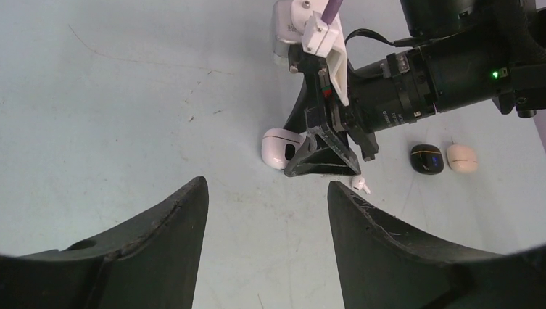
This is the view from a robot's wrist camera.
- viewer distance to the point at (242, 283): 29.3 centimeters
- point-to-point distance the point at (134, 72)–the point at (501, 251): 58.2 centimeters
- the point at (421, 21)–the point at (317, 150) distance: 12.1 centimeters
